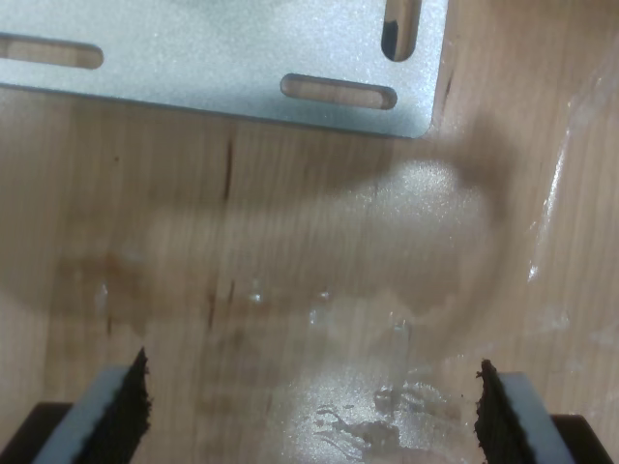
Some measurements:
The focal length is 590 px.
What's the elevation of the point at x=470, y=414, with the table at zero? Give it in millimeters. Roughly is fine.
0
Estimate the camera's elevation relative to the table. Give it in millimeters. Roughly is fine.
162
